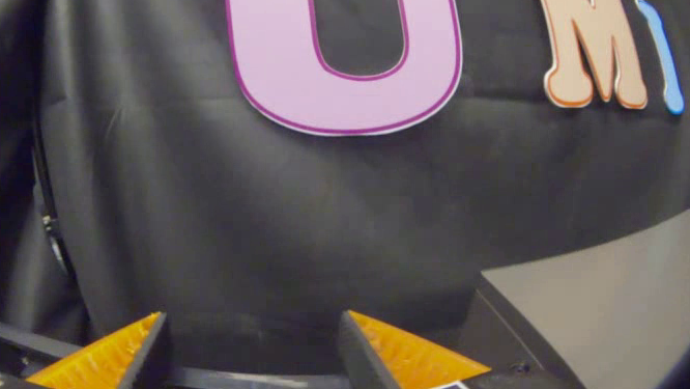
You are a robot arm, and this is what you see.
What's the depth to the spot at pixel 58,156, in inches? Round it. ~12 inches
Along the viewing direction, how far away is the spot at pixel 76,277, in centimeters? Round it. ~35 centimeters
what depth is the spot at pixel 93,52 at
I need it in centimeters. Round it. ~30 centimeters
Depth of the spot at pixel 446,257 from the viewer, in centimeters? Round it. ~44 centimeters
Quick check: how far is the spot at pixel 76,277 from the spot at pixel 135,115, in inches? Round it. ~11 inches
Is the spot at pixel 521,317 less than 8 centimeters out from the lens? no
